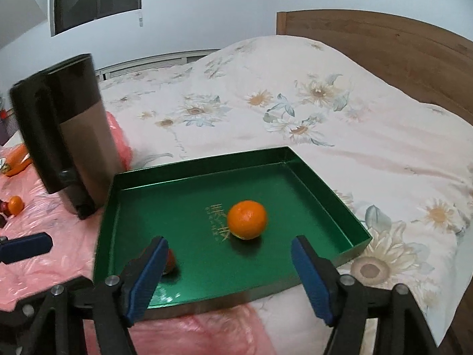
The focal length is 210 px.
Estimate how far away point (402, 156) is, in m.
0.322
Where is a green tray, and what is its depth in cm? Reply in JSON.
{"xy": [182, 202], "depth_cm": 28.7}
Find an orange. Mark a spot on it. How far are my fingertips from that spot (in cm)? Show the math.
Where the fingertips would meet: pixel (231, 240), depth ≈ 12.9 cm
Orange: pixel (247, 216), depth ≈ 22.0 cm
Ahead = object depth - fingertip depth = 22.0 - 12.9 = 9.1 cm
Right of the fingertips ≈ 1.8 cm
Down from the fingertips ≈ -0.1 cm
Straight-line distance = sqrt(ahead^2 + right^2 + down^2) = sqrt(9.1^2 + 1.8^2 + (-0.1)^2) = 9.3 cm
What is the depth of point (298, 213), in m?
0.270
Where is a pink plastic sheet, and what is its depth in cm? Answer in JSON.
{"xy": [214, 353], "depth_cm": 13.1}
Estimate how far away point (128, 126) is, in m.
0.499
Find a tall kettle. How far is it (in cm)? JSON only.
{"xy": [59, 110], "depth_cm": 18.3}
